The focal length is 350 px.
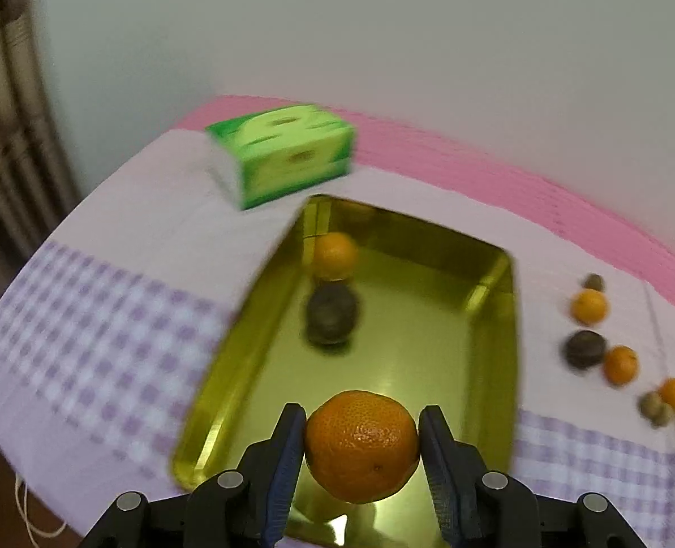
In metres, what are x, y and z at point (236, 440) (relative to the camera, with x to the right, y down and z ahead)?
(-0.065, 0.102, 0.194)

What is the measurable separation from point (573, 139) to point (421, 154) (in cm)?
23.9

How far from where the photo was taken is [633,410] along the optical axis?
220 millimetres

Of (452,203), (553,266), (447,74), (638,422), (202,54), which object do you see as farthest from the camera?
(202,54)

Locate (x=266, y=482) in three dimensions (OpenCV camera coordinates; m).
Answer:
(-0.018, 0.049, 0.071)

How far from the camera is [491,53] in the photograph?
37.3 centimetres

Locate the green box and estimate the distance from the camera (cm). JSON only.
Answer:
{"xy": [282, 153], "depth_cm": 31.4}

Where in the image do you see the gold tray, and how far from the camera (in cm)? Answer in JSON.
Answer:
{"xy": [494, 348], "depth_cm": 24.4}

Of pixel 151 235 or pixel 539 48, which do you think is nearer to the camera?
pixel 151 235

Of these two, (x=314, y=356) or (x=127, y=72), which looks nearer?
(x=314, y=356)

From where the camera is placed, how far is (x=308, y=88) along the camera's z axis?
508 mm

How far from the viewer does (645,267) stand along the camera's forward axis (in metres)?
0.366

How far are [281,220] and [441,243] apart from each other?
0.149 m

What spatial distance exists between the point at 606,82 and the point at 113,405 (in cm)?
65.0

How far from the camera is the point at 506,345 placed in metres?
0.220

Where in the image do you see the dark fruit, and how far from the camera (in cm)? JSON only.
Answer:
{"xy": [331, 311], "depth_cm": 23.3}

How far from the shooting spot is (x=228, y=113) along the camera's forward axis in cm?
49.2

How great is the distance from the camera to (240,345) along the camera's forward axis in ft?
0.692

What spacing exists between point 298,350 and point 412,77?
420mm

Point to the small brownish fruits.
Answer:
(657, 409)

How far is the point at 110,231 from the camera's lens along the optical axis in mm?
306
